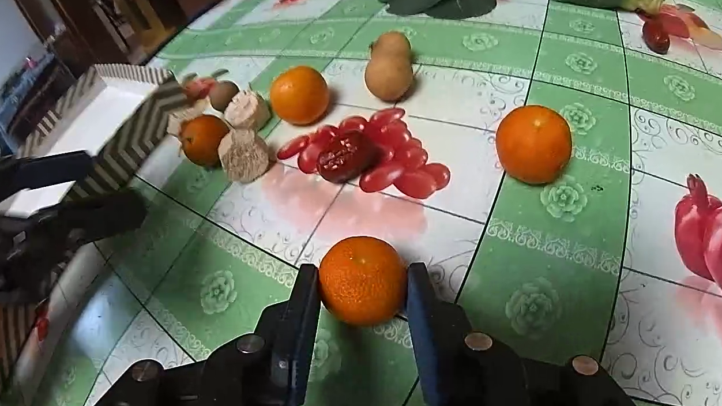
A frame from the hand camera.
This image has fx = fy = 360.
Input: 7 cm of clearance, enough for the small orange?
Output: Yes
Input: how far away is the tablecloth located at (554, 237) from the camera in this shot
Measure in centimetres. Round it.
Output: 12 cm
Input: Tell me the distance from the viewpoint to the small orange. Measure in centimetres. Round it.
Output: 11 cm
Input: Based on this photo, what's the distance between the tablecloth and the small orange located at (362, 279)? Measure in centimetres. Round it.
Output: 8 cm
